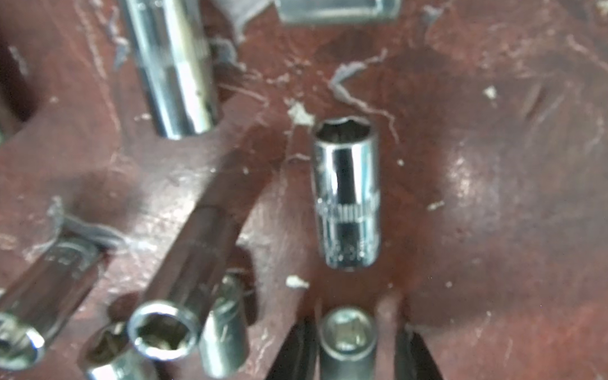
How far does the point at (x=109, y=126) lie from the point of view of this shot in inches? It's about 3.2 inches away.
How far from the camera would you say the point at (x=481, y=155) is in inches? Roughly 2.9 inches.
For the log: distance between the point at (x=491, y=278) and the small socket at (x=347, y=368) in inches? The distance is about 1.5 inches.
